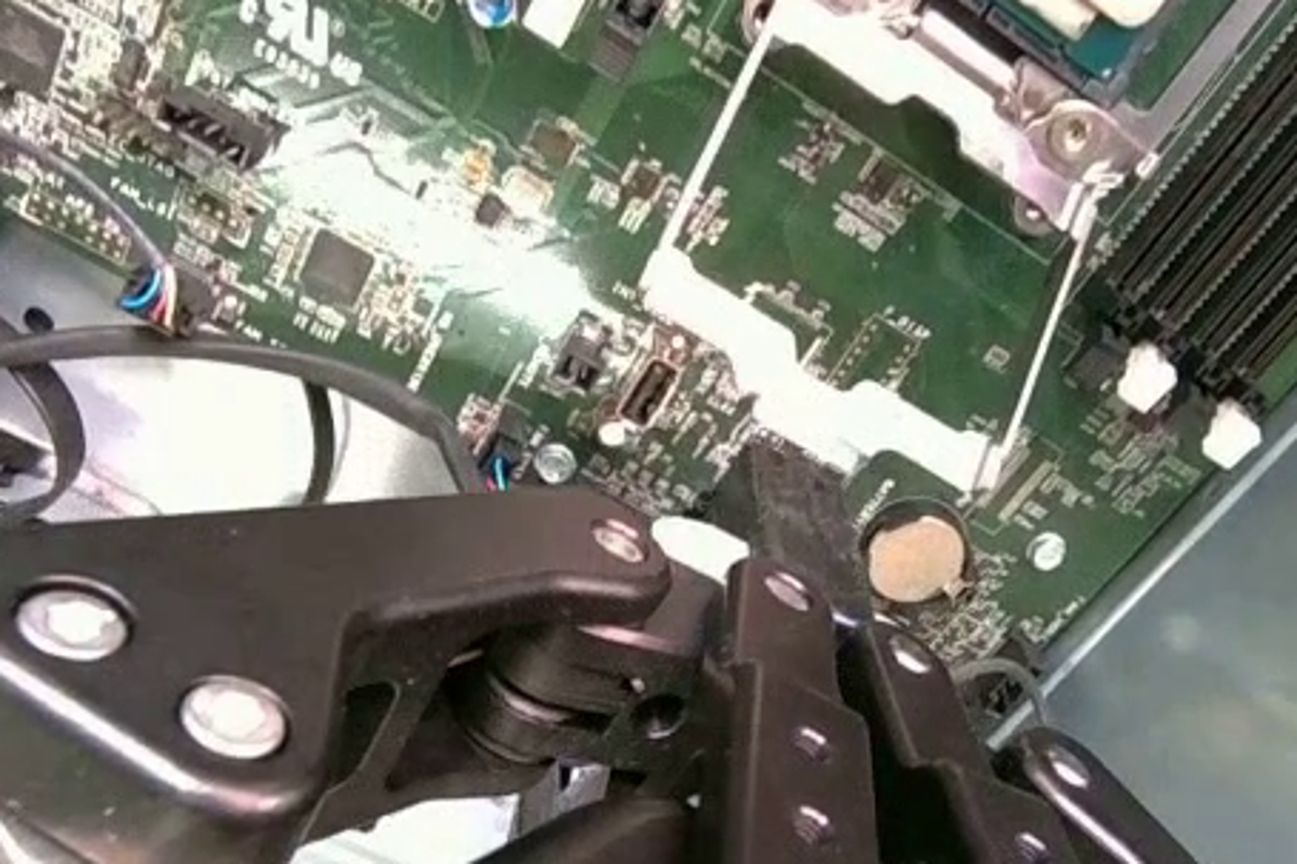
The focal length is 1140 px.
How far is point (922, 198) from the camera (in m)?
0.195
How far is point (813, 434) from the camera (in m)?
0.163
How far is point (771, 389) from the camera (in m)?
0.160
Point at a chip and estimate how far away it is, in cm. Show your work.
Position in the image: (24, 47)
Edge pixels: (8, 84), (34, 11)
Size in pixels = sqrt((34 - 8)^2 + (84 - 11)^2) = 77 px
True size: about 1.3 cm
Depth = focal length * true size / size in pixels = 1140 * 1.3 / 77 = 19.2 cm
